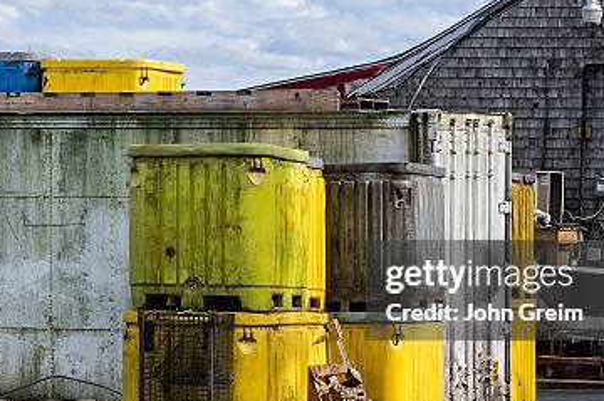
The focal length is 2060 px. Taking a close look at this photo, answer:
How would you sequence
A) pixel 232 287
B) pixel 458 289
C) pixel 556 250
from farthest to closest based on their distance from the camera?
pixel 556 250 > pixel 458 289 > pixel 232 287

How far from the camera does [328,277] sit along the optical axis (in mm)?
16513

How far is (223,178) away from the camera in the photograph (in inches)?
587

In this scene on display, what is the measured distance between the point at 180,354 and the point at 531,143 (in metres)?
22.6

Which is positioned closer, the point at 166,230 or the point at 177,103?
the point at 166,230

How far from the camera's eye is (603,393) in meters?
28.0

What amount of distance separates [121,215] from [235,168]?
5.01 meters

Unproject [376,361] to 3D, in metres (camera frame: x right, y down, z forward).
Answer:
(0.59, 1.27, 16.32)

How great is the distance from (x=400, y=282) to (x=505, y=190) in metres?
3.94

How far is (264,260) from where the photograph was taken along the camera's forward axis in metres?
14.9

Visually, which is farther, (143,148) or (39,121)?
(39,121)

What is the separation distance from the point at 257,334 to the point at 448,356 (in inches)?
165

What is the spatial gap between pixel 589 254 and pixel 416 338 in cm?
1838

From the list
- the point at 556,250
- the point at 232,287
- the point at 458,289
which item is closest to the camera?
the point at 232,287

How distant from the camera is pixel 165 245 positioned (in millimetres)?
14961

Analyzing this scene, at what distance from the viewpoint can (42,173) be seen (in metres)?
19.9

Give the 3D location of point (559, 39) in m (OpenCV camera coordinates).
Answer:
(4.58, -2.86, 36.66)

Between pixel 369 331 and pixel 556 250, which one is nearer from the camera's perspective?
pixel 369 331

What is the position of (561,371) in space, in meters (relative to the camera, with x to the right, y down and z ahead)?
(3.72, 2.45, 29.65)

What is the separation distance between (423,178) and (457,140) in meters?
2.30

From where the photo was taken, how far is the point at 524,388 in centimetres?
2137

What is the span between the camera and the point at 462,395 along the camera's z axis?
19.2m

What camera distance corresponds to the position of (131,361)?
14.9 metres
